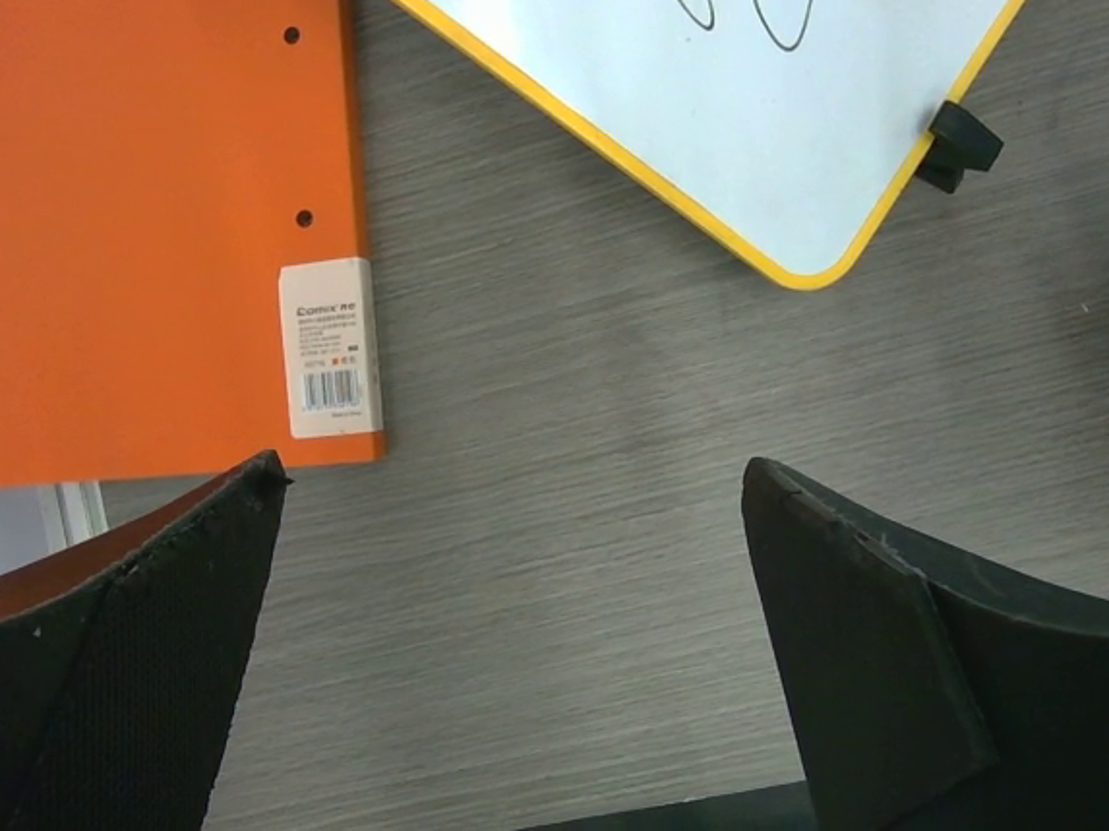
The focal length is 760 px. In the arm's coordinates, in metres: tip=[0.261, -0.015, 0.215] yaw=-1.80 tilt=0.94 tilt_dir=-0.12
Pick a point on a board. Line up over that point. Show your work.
Board: at (757, 55)
Spot straight below the gripper: (591, 433)
Gap right in the picture ~ 0.066 m
Gap up in the picture ~ 0.139 m
Picture right, in the arm's axes = (cos(yaw), sin(yaw)) = (cos(-1.80), sin(-1.80)) = (-0.227, -0.974)
Picture up, in the arm's axes = (-sin(yaw), cos(yaw)) = (0.974, -0.227)
Move = gap right * picture right + gap up * picture up = 0.066 * (-0.227, -0.974) + 0.139 * (0.974, -0.227) = (0.120, -0.096) m
Target = tip + move = (0.261, -0.015) + (0.120, -0.096) = (0.381, -0.111) m
Distance to move = sqrt(0.120**2 + (-0.096)**2) = 0.154 m
Lined up to begin with (within 0.02 m)? 0.154 >= 0.02, so no
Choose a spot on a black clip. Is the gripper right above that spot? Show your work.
Black clip: at (964, 144)
Spot straight below the gripper: (591, 433)
Gap right in the picture ~ 0.148 m
Gap up in the picture ~ 0.111 m
Picture right, in the arm's axes = (cos(yaw), sin(yaw)) = (cos(-1.80), sin(-1.80)) = (-0.227, -0.974)
Picture up, in the arm's axes = (-sin(yaw), cos(yaw)) = (0.974, -0.227)
Move = gap right * picture right + gap up * picture up = 0.148 * (-0.227, -0.974) + 0.111 * (0.974, -0.227) = (0.075, -0.169) m
Target = tip + move = (0.261, -0.015) + (0.075, -0.169) = (0.336, -0.184) m
Distance to move = sqrt(0.075**2 + (-0.169)**2) = 0.185 m
Lined up (within 0.02 m)? 0.185 >= 0.02, so no
